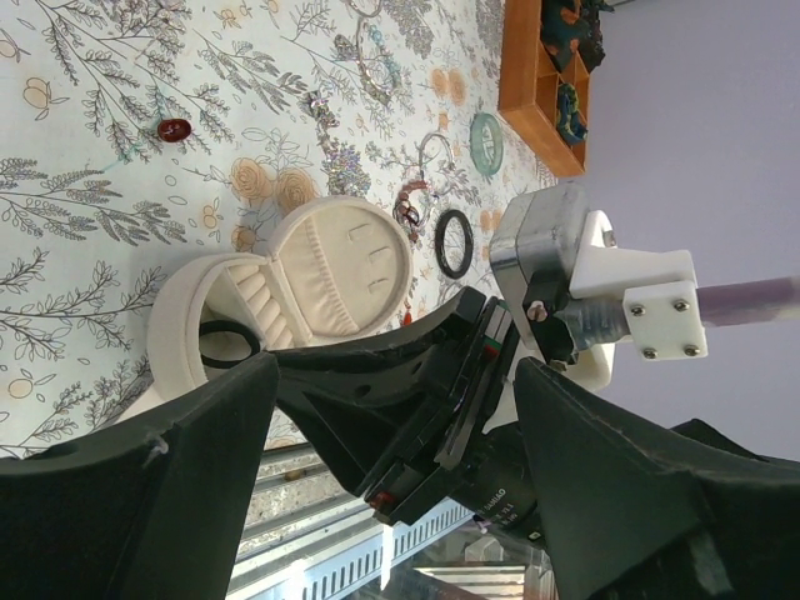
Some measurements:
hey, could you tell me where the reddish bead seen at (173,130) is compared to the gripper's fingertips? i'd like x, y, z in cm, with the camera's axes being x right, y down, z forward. -12.3, -11.6, 11.8
